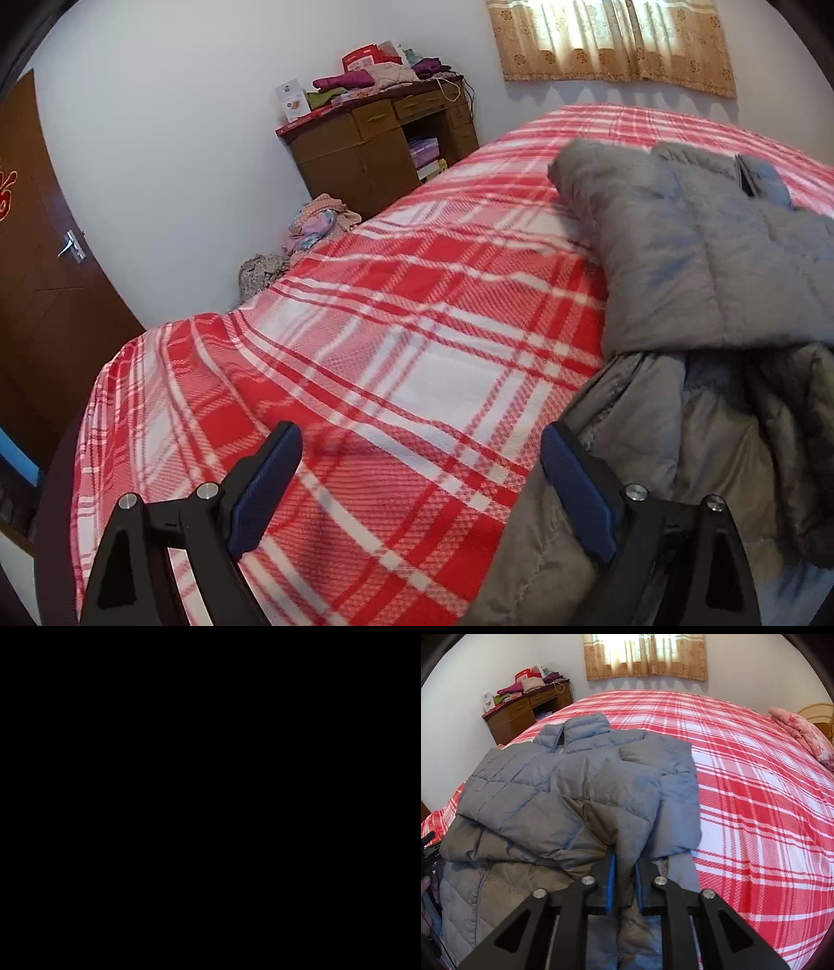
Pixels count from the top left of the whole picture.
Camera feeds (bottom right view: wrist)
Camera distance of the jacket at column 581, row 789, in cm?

Roughly 15.0 cm.

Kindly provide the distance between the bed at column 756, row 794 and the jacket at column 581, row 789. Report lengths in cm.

Roughly 25.8 cm.

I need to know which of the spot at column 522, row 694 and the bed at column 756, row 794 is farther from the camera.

The spot at column 522, row 694.

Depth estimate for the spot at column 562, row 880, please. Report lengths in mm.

Roughly 120 mm.

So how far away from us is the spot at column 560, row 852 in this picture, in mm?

Roughly 124 mm.

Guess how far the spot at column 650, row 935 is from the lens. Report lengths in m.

Roughly 0.084 m.

